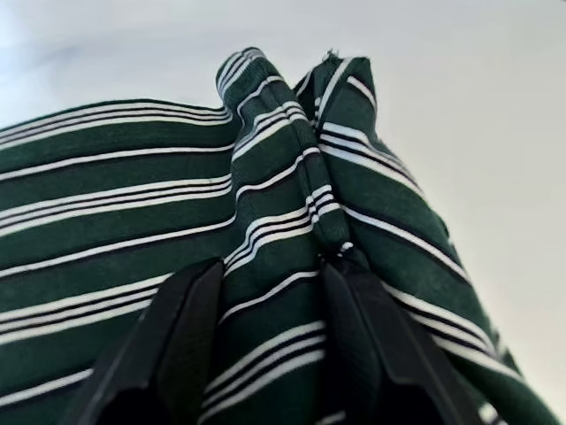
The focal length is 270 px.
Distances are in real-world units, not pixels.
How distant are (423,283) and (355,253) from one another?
0.070 feet

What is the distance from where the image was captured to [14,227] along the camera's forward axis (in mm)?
104

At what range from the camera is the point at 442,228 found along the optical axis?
0.296 feet

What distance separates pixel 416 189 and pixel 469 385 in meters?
0.060

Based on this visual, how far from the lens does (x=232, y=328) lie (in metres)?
0.088

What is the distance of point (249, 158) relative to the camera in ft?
0.368

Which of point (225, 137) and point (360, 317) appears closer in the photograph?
point (360, 317)

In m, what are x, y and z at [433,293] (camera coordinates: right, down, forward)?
(0.044, 0.019, 0.078)

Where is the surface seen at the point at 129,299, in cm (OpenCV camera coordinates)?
(-5.5, 2.6, 9.7)

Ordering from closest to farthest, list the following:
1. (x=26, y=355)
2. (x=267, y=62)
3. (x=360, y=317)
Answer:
(x=360, y=317), (x=26, y=355), (x=267, y=62)

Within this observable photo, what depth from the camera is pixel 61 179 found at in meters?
0.119

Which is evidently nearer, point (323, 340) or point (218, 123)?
point (323, 340)

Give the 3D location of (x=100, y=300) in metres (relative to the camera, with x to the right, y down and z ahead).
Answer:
(-0.065, 0.026, 0.097)

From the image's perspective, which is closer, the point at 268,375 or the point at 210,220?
the point at 268,375

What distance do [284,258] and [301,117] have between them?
5.7cm

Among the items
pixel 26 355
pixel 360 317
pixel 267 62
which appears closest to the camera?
pixel 360 317

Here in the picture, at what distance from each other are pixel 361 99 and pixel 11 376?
152 millimetres

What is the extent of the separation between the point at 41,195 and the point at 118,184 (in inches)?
1.24

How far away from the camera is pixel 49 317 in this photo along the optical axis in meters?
0.094

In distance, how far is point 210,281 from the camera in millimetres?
81

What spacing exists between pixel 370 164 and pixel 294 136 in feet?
0.102

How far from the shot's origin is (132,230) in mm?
109

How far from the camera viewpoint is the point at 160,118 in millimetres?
133
